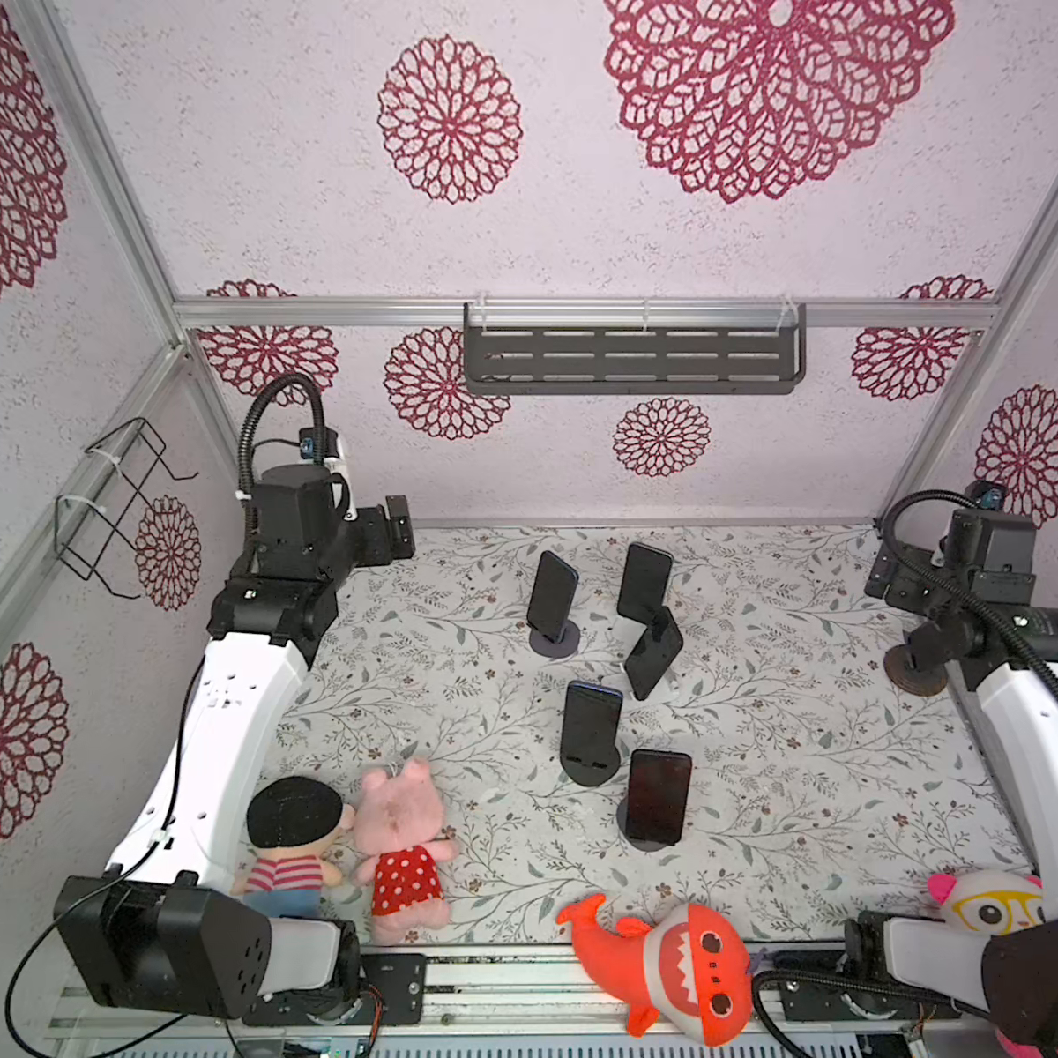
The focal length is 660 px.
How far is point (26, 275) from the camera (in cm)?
70.1
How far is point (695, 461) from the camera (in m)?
1.190
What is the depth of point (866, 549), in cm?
121.0
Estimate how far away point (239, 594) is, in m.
0.523
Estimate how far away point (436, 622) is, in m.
1.094
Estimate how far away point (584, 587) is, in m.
1.147
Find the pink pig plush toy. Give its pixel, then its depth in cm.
(399, 808), 81.7 cm
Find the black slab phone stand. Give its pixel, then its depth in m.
(586, 756), 0.889 m
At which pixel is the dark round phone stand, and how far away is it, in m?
(649, 845), 0.846 m
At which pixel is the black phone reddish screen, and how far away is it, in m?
(656, 800), 0.795 m
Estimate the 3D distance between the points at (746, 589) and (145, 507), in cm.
92.2
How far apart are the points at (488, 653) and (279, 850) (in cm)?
41.0
